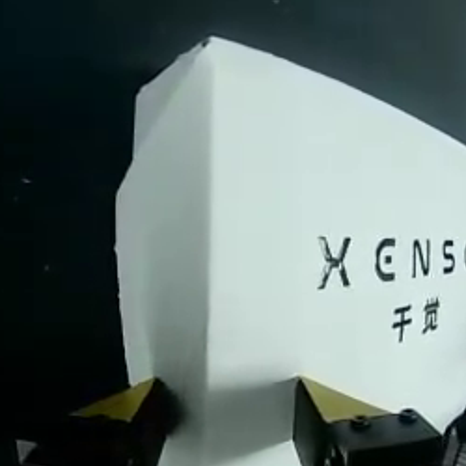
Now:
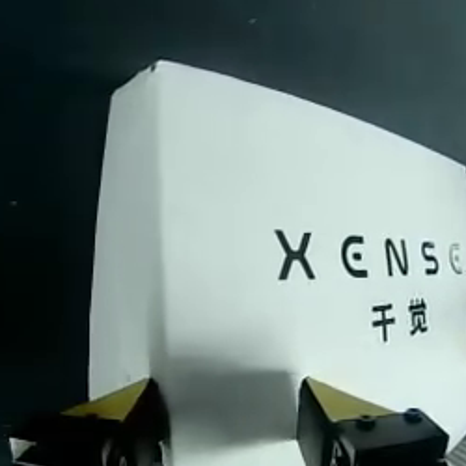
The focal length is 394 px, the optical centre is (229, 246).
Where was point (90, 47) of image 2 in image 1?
[120, 16]
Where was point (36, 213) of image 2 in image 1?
[59, 202]
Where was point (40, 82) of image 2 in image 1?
[64, 49]
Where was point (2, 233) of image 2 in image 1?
[16, 229]
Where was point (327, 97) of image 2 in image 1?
[353, 86]
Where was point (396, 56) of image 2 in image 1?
[404, 51]
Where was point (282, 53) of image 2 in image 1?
[309, 39]
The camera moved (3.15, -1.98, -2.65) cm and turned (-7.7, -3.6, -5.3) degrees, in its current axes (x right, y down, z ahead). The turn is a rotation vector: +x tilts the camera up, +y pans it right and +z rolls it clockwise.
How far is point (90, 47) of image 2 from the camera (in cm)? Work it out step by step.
In image 1: (120, 16)
Lens distortion: too large to triangulate
Depth by eye ≈ 13.2 cm
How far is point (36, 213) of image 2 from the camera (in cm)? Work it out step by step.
In image 1: (59, 202)
Lens distortion: too large to triangulate
Depth by eye ≈ 13.7 cm
